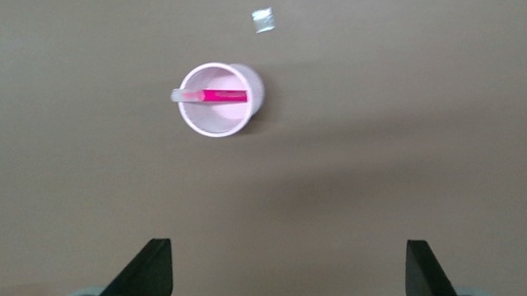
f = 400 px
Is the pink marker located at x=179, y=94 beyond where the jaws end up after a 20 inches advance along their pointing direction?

No

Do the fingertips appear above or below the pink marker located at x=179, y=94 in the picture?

The fingertips appear below the pink marker located at x=179, y=94 in the picture.

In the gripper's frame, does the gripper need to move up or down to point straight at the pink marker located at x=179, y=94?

Move the gripper up.

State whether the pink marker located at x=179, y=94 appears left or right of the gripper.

The pink marker located at x=179, y=94? left.

